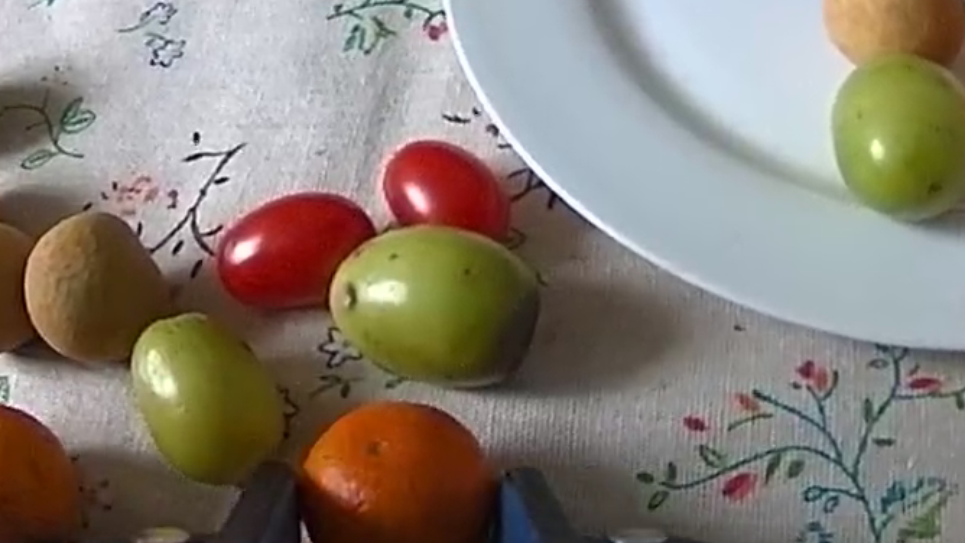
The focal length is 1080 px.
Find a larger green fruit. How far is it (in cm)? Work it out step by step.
Pixel: (436, 305)
Edge pixels: (330, 285), (534, 325)
Size in the image = sqrt((534 - 330)**2 + (325 - 285)**2) = 208 px
Physical size ~ 3.5 cm
Distance = focal length * physical size / size in the image = 1080 * 3.5 / 208 = 18.2 cm
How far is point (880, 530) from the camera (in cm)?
15.5
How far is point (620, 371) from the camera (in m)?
0.181
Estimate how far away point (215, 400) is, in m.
0.177
